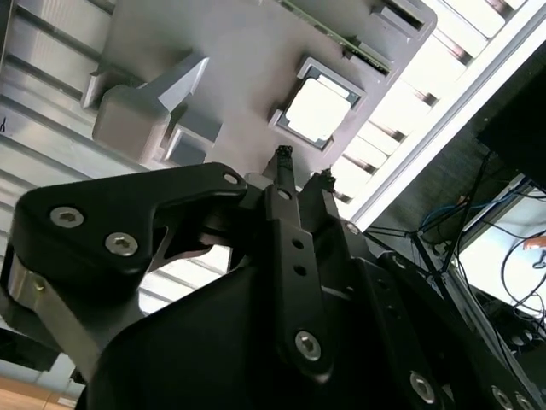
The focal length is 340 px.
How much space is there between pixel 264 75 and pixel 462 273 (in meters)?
1.099

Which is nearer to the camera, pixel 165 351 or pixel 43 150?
pixel 165 351

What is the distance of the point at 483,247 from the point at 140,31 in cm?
138.6

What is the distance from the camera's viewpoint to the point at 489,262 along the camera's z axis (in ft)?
4.311

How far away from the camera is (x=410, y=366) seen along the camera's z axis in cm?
6.9

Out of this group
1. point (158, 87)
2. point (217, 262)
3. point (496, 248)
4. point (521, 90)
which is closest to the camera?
point (158, 87)

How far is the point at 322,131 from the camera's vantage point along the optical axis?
0.941 feet

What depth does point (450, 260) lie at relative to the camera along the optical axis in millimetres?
1070

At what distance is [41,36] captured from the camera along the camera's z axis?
270 mm

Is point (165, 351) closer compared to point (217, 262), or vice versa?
point (165, 351)

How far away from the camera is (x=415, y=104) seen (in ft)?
0.966

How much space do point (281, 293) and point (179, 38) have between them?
25.3 centimetres

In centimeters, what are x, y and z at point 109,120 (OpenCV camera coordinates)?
(-7.5, -3.8, 15.5)

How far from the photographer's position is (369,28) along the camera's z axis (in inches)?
10.10

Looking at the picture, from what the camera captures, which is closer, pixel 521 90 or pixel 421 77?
pixel 421 77

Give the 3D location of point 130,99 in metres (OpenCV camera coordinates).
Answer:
(-0.064, -0.047, 0.154)

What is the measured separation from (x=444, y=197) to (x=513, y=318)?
0.781 meters

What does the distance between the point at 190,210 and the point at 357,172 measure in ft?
0.850

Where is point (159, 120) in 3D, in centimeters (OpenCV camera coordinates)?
(-5.2, -3.9, 15.8)

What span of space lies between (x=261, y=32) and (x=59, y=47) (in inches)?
6.57

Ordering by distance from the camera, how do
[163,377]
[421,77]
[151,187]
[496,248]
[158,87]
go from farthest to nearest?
[496,248] → [421,77] → [158,87] → [151,187] → [163,377]

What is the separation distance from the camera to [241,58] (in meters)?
0.270

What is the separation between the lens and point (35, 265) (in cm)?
6.9
